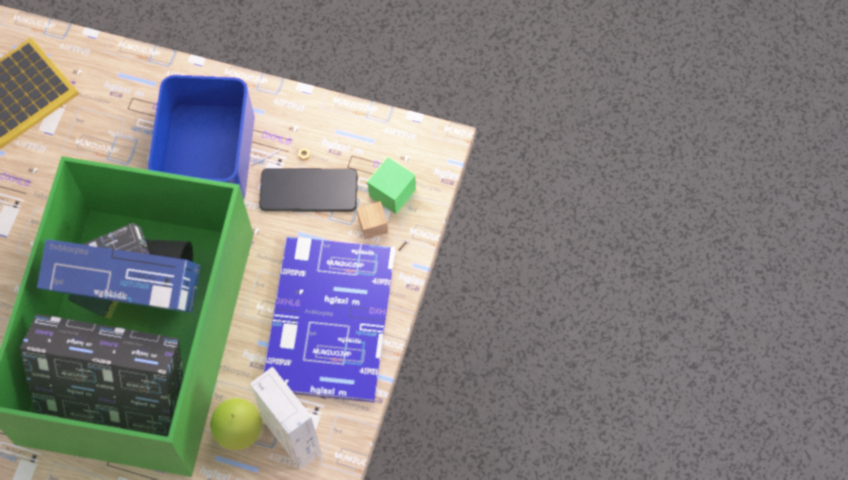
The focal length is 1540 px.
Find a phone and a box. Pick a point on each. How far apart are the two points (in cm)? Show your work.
Phone: pixel (308, 190), depth ≈ 233.7 cm
Box: pixel (119, 276), depth ≈ 208.1 cm
Offset in the image plane ≈ 26.7 cm
Depth offset = 233.7 - 208.1 = 25.6 cm
Distance = √(offset in the image plane² + depth offset²) = √(26.7² + 25.6²) = 37.0 cm
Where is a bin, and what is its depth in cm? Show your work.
Pixel: (203, 129)
Edges: (154, 125), (251, 139)
Apparent size = √((251 - 154)² + (139 - 125)²) = 98 px
Actual size ≈ 14.6 cm
Distance = focal length × actual size / apparent size = 1540 × 14.6 / 98 = 229.4 cm
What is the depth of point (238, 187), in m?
2.161
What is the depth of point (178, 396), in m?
2.136
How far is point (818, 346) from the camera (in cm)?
289.5
